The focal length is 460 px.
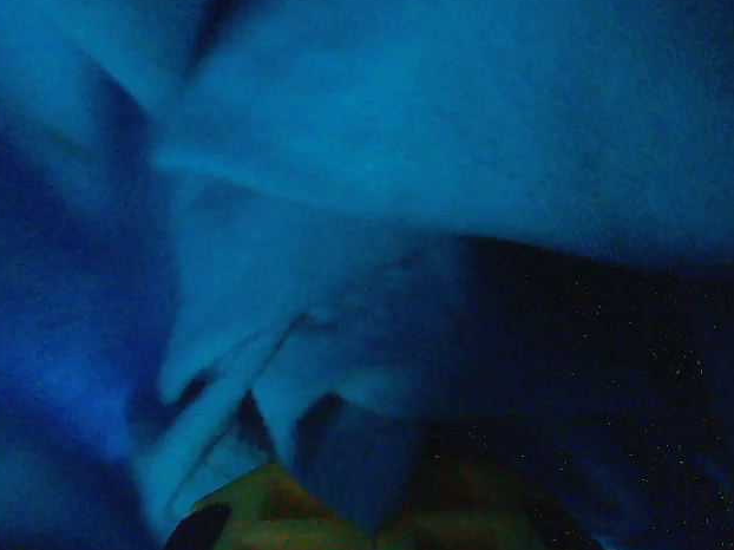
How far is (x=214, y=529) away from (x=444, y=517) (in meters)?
0.03

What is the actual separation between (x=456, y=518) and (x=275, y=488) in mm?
27

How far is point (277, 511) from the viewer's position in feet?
0.22

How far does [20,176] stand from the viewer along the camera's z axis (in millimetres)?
113

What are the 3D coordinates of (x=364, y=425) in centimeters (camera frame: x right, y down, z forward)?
(-0.1, 2.7, 8.3)

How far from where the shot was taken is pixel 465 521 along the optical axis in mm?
59

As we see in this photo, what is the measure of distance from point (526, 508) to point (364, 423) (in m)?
0.03

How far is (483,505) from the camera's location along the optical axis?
6.3cm

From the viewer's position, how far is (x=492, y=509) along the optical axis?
61 millimetres

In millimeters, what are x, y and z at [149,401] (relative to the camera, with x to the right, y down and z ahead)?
(-58, 34, 122)

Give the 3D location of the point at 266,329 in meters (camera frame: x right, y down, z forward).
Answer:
(-0.021, 0.012, 0.098)

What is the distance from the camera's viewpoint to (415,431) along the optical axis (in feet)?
0.27

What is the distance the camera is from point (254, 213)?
9.6 centimetres

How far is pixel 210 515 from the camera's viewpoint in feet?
0.20

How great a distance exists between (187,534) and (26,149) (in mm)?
104

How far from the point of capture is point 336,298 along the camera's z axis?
0.306 ft

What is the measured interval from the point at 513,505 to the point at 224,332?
67 millimetres
